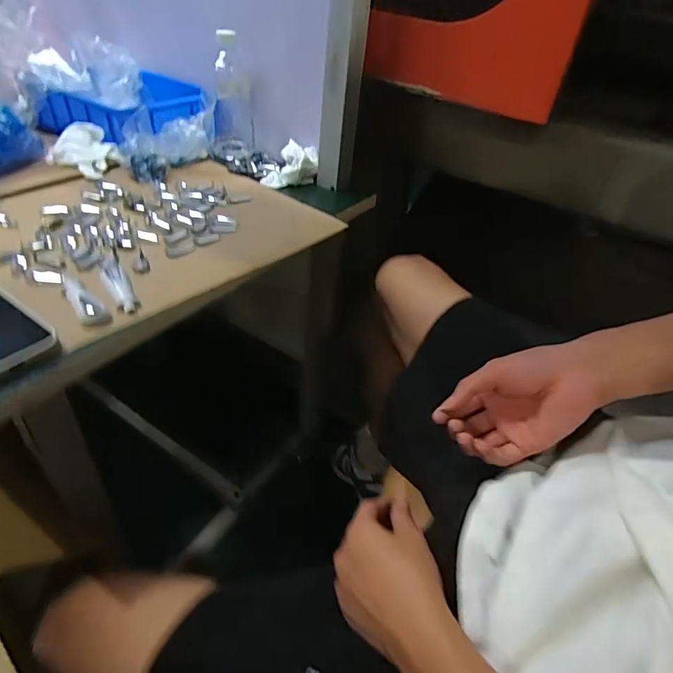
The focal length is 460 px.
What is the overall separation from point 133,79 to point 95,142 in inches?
8.91

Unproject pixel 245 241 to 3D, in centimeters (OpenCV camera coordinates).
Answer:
(-11.5, -12.0, 57.5)

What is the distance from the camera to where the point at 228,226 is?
0.593m

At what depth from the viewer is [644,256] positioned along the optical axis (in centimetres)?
82.2

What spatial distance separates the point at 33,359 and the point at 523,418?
0.429m

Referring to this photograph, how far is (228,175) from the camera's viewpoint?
719 millimetres

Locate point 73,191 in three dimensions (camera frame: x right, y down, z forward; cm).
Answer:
(-35.5, -19.5, 61.6)

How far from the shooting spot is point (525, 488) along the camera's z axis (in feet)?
1.271

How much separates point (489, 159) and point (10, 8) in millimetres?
975

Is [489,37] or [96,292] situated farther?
[489,37]

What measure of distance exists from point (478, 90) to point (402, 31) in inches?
4.95

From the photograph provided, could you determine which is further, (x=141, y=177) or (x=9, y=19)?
(x=9, y=19)

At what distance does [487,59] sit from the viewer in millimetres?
578

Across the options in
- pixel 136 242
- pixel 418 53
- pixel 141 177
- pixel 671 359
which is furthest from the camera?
pixel 141 177

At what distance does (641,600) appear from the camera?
0.276 meters

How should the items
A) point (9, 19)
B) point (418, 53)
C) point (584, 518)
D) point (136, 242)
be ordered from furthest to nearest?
1. point (9, 19)
2. point (418, 53)
3. point (136, 242)
4. point (584, 518)

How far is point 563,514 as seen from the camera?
1.117ft

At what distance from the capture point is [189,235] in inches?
22.19

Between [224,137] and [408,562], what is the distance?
0.738m

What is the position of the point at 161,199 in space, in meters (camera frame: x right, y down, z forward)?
(-0.240, -0.188, 0.625)

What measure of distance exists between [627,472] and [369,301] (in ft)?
2.288

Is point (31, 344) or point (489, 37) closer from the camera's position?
point (31, 344)

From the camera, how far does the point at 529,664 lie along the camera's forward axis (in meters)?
0.293
